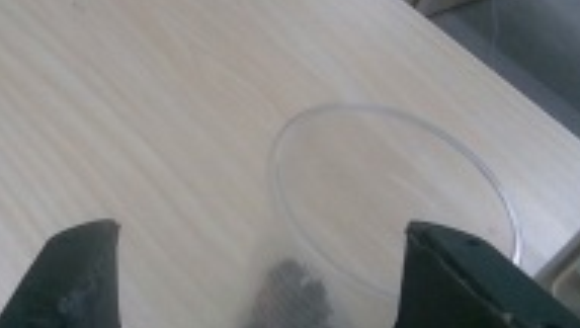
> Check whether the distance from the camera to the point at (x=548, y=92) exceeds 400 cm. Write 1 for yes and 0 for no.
0
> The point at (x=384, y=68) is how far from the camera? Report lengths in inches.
About 15.5 in.
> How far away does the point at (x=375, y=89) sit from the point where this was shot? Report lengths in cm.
About 37.7 cm.
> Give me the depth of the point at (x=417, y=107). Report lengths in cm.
About 37.9 cm.
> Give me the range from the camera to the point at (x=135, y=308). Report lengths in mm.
About 234 mm.
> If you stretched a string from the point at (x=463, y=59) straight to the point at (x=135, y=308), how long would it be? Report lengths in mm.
About 276 mm.
